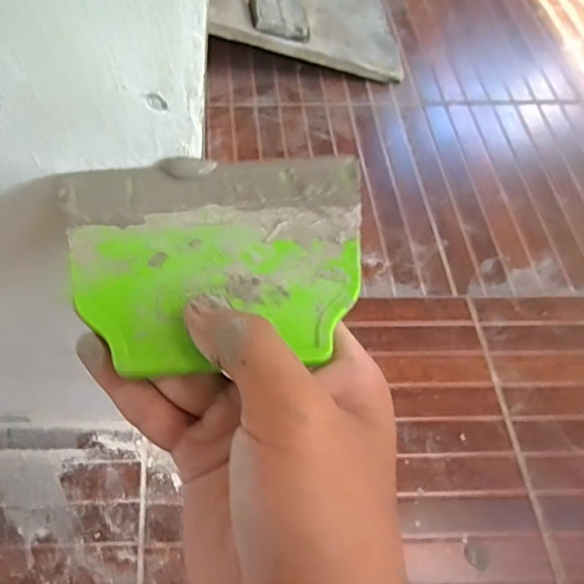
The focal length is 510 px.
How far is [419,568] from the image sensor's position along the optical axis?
51.4 cm

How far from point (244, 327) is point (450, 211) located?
28.02 inches

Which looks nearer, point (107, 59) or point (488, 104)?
point (107, 59)

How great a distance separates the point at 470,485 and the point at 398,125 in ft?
1.881

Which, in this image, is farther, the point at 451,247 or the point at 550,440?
the point at 451,247

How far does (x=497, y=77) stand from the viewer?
100.0 cm

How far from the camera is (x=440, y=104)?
3.055 ft

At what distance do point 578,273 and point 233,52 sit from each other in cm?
64.6

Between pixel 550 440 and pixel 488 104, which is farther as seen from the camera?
pixel 488 104

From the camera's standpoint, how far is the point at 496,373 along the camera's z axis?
640mm

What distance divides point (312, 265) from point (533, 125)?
866 mm

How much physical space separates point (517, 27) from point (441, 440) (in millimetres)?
864

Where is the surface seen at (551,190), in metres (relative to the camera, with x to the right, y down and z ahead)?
(0.379, -0.149, 0.858)

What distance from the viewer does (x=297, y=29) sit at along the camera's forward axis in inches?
32.70

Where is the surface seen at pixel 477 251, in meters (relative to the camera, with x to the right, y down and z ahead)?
(0.251, -0.054, 0.777)

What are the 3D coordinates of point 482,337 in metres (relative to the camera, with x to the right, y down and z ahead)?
(0.219, 0.056, 0.658)

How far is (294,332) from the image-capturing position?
0.578ft

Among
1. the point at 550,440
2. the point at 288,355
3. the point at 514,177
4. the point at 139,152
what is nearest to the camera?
the point at 288,355

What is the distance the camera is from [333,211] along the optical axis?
214 mm

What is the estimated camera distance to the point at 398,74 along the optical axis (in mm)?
929

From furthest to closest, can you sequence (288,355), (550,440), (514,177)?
(514,177), (550,440), (288,355)

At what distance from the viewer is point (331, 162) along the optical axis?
23.6 cm

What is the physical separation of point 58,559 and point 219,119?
0.666 meters
